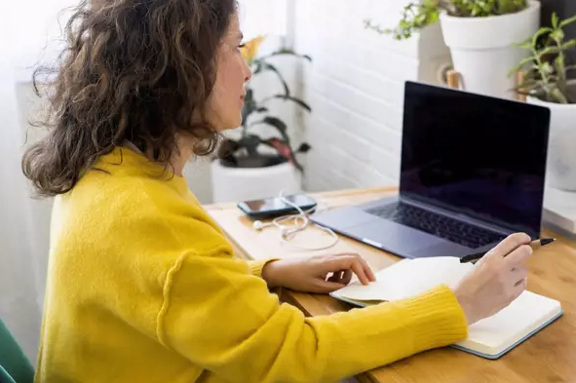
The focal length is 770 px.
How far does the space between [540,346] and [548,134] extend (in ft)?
1.43

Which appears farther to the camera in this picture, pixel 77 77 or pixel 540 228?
pixel 540 228

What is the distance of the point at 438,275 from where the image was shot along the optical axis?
119 centimetres

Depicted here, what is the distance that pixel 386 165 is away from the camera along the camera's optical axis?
2.05 metres

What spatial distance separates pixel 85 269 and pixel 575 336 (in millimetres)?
676

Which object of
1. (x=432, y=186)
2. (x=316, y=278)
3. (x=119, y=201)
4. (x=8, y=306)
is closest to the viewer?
(x=119, y=201)

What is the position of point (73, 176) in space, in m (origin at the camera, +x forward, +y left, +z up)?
(1.06, 0.29, 0.02)

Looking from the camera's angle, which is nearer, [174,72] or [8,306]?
[174,72]

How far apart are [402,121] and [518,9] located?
1.21 ft

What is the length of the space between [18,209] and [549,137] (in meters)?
1.45

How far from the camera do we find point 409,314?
3.41 feet

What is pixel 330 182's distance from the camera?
7.91 ft

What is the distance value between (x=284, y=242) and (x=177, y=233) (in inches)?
21.0

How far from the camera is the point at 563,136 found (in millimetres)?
1468

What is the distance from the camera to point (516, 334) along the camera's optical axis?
3.46ft

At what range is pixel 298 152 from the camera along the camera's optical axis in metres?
2.51

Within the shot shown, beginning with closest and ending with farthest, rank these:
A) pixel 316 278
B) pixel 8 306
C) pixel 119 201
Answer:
1. pixel 119 201
2. pixel 316 278
3. pixel 8 306

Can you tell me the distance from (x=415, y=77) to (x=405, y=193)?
13.8 inches

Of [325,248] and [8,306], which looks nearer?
[325,248]

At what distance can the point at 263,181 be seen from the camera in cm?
222

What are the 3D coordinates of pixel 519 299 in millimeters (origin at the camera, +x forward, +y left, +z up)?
(1162, -352, -164)

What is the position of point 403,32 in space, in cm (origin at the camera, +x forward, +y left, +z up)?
(170, -26, 35)

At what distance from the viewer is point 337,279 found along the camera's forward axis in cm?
125
